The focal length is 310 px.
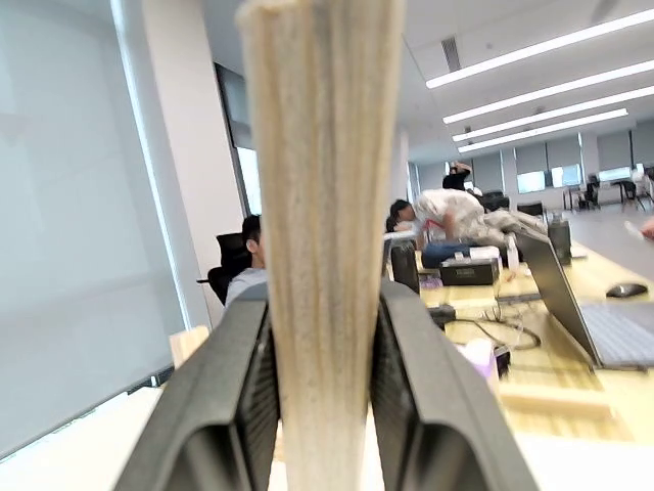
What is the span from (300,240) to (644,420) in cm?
58.1

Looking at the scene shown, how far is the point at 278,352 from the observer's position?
0.07 meters

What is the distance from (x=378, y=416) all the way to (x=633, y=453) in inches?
18.51

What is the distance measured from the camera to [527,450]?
1.251ft

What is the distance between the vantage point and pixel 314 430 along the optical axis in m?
0.08

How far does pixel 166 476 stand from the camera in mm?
45

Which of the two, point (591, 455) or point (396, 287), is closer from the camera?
point (396, 287)

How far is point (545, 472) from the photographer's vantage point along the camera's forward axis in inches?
13.69

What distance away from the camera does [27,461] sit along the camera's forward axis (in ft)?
1.76

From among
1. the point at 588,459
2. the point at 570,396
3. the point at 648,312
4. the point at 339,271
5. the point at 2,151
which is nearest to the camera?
the point at 339,271

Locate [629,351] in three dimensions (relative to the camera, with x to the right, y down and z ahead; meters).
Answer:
(0.540, 0.155, 0.545)

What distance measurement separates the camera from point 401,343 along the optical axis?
0.06 metres

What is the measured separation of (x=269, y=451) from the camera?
67mm

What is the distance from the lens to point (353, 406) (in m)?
0.08

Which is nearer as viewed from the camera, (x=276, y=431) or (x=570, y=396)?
(x=276, y=431)

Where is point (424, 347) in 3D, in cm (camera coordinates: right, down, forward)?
(2.0, 1.7, 6.2)

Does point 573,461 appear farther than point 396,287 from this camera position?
Yes

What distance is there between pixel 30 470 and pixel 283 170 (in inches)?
30.07

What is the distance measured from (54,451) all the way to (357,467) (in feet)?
2.44

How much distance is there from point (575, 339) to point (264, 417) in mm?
763

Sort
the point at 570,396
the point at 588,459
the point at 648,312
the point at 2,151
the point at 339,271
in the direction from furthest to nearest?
1. the point at 2,151
2. the point at 648,312
3. the point at 570,396
4. the point at 588,459
5. the point at 339,271

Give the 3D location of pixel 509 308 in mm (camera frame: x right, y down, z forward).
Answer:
(513, 125, 872)
